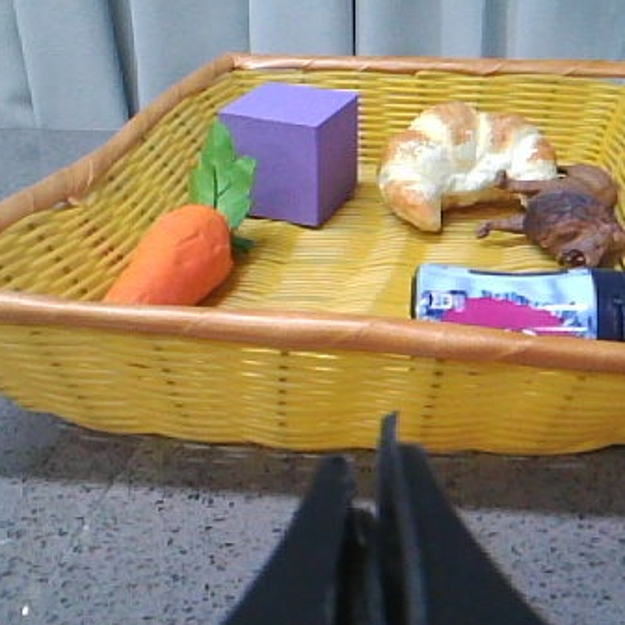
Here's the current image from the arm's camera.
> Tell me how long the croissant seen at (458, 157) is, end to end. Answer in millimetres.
94 millimetres.
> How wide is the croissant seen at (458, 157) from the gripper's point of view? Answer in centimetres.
6 centimetres.
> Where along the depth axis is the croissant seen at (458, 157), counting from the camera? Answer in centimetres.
50 centimetres.
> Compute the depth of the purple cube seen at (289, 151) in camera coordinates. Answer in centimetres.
49 centimetres.
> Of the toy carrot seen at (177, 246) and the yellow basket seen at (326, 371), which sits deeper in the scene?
The toy carrot.
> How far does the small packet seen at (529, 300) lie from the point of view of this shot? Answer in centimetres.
31 centimetres.
